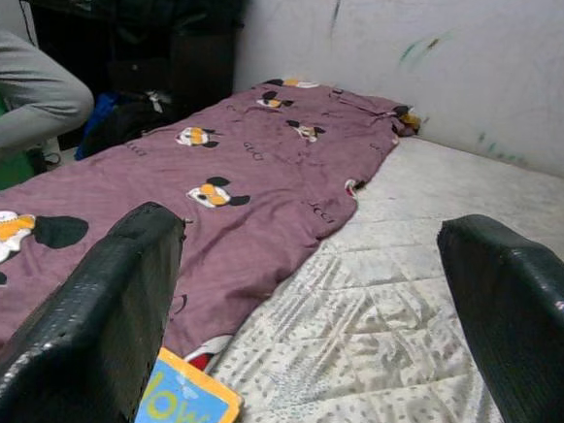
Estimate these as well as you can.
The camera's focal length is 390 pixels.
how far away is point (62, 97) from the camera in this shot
44.0 inches
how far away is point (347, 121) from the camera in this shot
50.5 inches
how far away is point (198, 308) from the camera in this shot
21.6 inches
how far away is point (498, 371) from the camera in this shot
3.1 inches
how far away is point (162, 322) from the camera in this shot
3.6 inches
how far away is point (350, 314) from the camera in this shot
24.2 inches
